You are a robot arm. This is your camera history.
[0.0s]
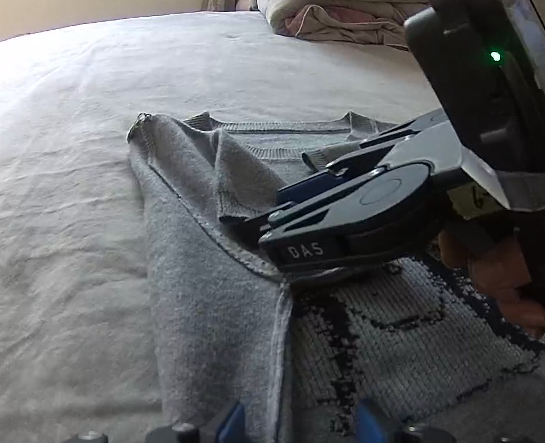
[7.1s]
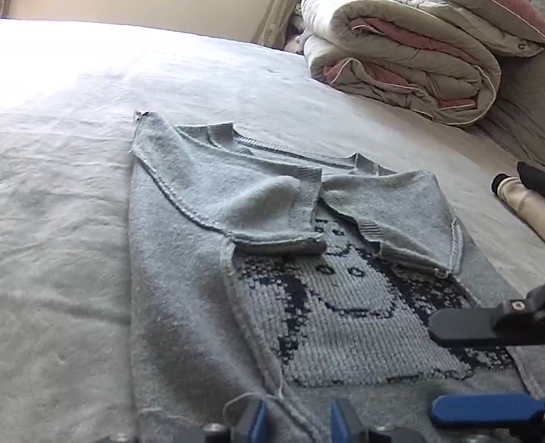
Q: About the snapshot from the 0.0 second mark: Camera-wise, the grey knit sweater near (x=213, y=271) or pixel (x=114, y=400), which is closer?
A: pixel (x=114, y=400)
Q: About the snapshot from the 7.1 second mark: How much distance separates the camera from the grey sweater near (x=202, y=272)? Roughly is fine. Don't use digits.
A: two hundred nineteen millimetres
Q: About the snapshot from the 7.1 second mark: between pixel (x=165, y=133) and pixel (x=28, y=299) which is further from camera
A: pixel (x=165, y=133)
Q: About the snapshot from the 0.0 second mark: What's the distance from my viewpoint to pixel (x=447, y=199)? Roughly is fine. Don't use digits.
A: one hundred thirty-five millimetres
